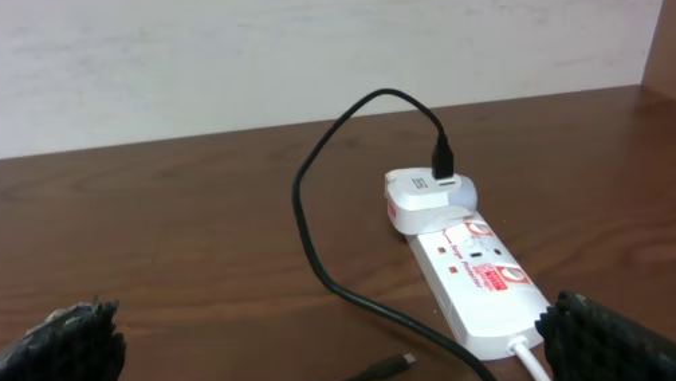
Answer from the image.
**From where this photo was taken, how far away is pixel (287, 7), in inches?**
about 21 in

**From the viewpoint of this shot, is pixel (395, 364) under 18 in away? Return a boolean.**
true

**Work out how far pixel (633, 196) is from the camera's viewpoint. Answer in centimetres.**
about 43 cm

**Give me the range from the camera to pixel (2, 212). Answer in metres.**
about 0.47 m

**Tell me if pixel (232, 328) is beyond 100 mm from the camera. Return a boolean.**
true

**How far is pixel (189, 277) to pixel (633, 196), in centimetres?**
about 42 cm

